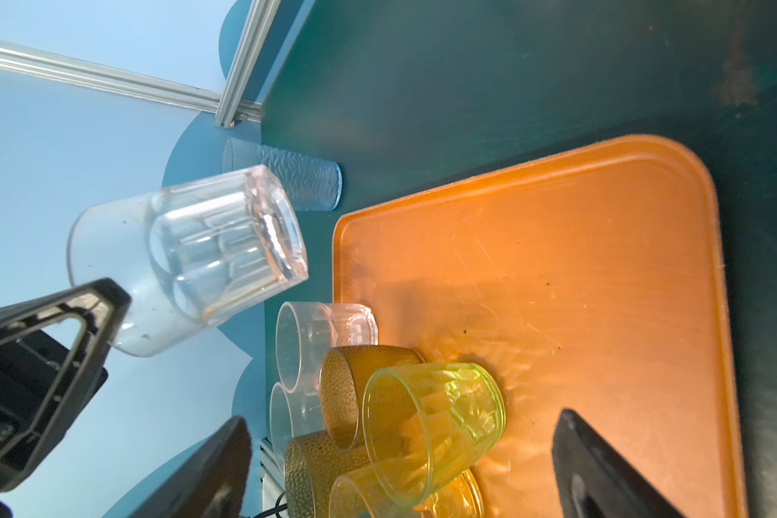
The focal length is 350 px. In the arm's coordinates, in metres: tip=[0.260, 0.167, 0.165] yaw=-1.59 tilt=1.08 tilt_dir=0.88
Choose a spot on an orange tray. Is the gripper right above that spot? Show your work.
Orange tray: pixel (545, 269)
Where the gripper would land: (629, 356)
Gap right in the image ≈ -0.044 m
Gap up in the image ≈ 0.043 m
Image right, in the arm's axes = (cos(yaw), sin(yaw)) = (cos(-1.59), sin(-1.59)) = (-0.019, -1.000)
Image up, in the arm's axes = (-sin(yaw), cos(yaw)) = (1.000, -0.019)
Move = gap right · image right + gap up · image up = -0.044 · (-0.019, -1.000) + 0.043 · (1.000, -0.019) = (0.044, 0.043) m
Target = tip + move = (0.260, 0.167) + (0.044, 0.043) = (0.304, 0.210) m
Length of the move = √(0.044² + 0.043²) = 0.062 m
Lined up (within 0.02 m)? 0.062 ≥ 0.02, so no
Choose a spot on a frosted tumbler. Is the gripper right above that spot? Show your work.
Frosted tumbler: pixel (200, 245)
Where the gripper would land: (629, 356)
Gap right in the image ≈ -0.116 m
Gap up in the image ≈ 0.055 m
Image right, in the arm's axes = (cos(yaw), sin(yaw)) = (cos(-1.59), sin(-1.59)) = (-0.019, -1.000)
Image up, in the arm's axes = (-sin(yaw), cos(yaw)) = (1.000, -0.019)
Move = gap right · image right + gap up · image up = -0.116 · (-0.019, -1.000) + 0.055 · (1.000, -0.019) = (0.057, 0.115) m
Target = tip + move = (0.260, 0.167) + (0.057, 0.115) = (0.317, 0.282) m
Length of the move = √(0.057² + 0.115²) = 0.128 m
Lined up (within 0.02 m)? 0.128 ≥ 0.02, so no
